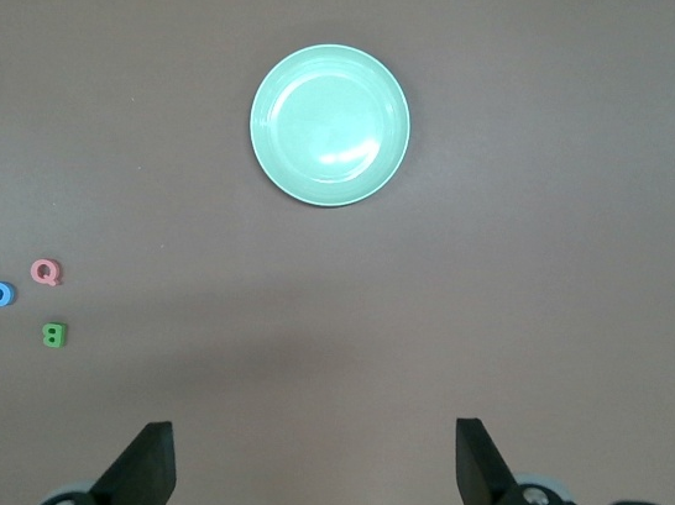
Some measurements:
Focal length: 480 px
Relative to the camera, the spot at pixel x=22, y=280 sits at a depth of 63 centimetres.
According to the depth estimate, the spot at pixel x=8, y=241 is 63 centimetres from the camera.
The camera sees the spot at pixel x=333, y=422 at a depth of 64 centimetres.
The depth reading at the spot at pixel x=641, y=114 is 61 centimetres.
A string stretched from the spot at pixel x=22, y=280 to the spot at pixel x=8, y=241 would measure 5 centimetres.
